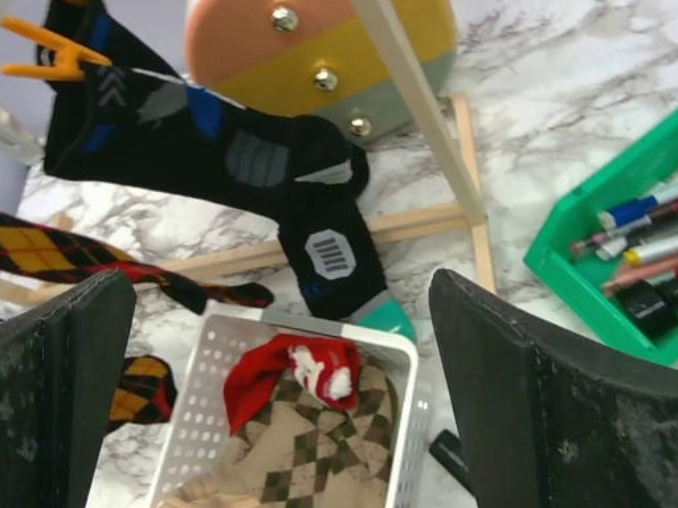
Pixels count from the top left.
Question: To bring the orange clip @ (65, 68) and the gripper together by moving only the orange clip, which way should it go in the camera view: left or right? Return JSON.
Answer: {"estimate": "right"}

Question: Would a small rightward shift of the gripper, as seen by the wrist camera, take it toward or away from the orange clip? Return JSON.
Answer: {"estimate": "away from"}

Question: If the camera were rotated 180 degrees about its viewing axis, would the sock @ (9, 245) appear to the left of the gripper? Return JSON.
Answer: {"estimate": "no"}

